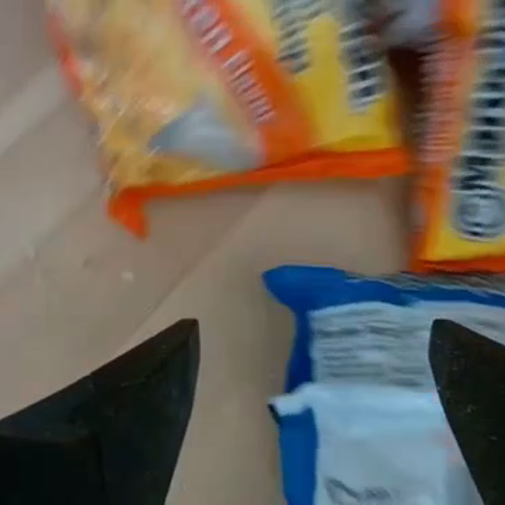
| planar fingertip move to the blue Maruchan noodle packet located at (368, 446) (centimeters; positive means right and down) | [+2.8, +7.4] |
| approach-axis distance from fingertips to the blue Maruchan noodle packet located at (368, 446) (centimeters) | 4.3 |
